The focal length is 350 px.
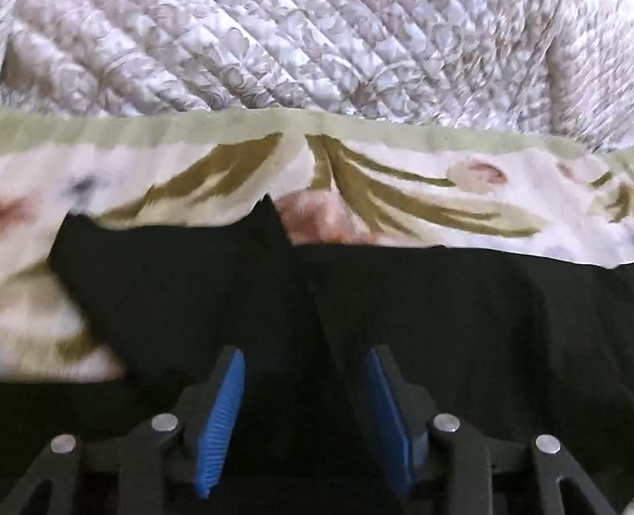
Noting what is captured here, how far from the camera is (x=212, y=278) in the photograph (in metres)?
0.19

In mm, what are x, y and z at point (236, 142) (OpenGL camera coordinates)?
(-77, 110, -320)

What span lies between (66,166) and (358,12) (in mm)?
370

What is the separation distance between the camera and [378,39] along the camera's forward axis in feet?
1.25

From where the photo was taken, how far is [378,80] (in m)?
0.41

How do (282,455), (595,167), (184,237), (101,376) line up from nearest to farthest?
(282,455)
(101,376)
(184,237)
(595,167)

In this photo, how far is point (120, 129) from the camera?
311 millimetres

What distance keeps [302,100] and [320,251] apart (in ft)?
0.88

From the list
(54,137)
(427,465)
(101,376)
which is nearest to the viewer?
(427,465)

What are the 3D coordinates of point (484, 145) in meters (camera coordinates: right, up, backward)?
(0.229, 0.152, -0.427)

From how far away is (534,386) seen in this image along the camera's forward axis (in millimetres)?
175

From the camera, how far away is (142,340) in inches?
6.36

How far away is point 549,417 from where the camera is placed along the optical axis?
0.534 ft

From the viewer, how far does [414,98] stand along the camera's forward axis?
0.45 meters

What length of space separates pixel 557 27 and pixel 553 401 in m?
0.56

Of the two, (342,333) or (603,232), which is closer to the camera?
(342,333)

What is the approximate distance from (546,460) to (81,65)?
1.570 ft

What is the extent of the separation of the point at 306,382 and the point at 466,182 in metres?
0.30

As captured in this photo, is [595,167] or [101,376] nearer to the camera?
[101,376]

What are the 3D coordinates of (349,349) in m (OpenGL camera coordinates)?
(0.017, -0.047, -0.174)

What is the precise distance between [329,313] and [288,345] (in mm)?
30

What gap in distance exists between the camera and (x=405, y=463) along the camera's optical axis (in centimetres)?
6.8

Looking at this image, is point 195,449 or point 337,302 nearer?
point 195,449
